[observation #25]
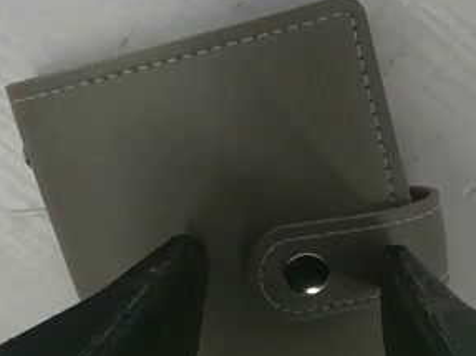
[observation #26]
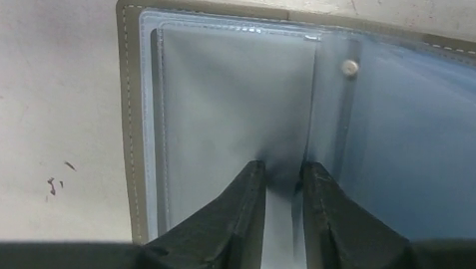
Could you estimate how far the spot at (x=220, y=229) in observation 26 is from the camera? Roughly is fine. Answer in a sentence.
Relative to the camera, the spot at (x=220, y=229) in observation 26 sits at a depth of 0.09 metres.
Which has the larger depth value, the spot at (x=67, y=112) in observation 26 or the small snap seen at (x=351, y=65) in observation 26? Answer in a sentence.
Of the spot at (x=67, y=112) in observation 26 and the small snap seen at (x=351, y=65) in observation 26, the one with the larger depth is the spot at (x=67, y=112) in observation 26.
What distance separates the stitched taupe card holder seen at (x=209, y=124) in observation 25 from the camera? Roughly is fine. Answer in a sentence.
In camera coordinates, the stitched taupe card holder seen at (x=209, y=124) in observation 25 has a depth of 0.14 metres.
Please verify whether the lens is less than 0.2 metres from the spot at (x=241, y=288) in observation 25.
yes
